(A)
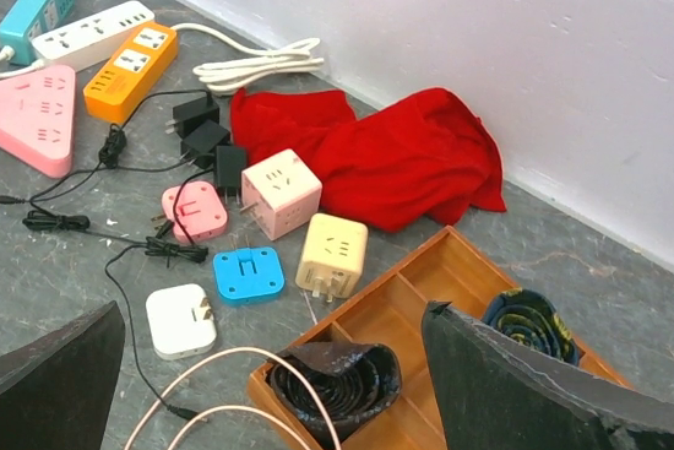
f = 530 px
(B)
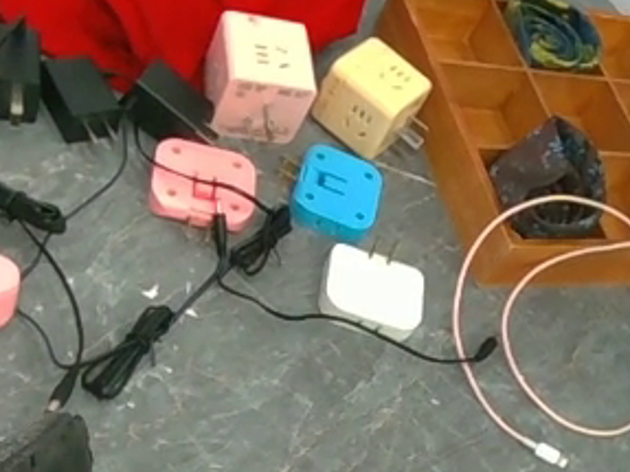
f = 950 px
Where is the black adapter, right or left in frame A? left
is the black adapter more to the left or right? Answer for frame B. left
